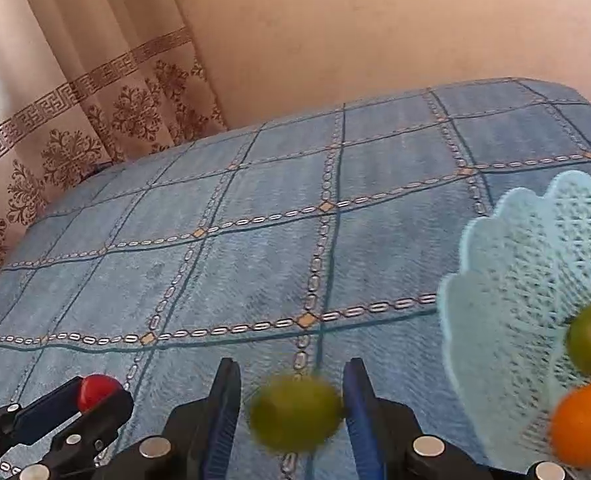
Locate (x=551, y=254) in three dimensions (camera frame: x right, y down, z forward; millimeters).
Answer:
(140, 5, 191)

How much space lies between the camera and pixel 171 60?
1.10 m

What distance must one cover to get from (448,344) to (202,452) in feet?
0.31

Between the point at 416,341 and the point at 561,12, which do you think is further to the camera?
the point at 561,12

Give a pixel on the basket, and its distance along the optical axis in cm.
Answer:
(557, 234), 19.2 cm

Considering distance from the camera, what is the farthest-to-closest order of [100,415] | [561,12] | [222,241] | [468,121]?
[561,12] > [468,121] > [222,241] > [100,415]

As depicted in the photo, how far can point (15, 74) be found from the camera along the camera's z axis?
1.881 feet

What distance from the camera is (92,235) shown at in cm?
45.6

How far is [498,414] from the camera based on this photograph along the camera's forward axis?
12.1 centimetres

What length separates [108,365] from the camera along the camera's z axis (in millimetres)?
274

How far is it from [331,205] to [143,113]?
0.69 metres

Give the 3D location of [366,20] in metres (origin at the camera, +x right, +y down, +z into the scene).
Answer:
(0.202, -0.623, 1.019)

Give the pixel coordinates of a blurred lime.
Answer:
(294, 413)

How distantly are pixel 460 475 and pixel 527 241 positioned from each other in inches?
6.42

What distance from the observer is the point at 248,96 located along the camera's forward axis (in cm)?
122.2

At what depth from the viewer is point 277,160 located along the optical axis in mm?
468

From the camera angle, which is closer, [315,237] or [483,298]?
[483,298]

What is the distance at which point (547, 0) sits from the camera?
843 mm

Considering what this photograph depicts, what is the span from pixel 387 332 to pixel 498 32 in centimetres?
110.6
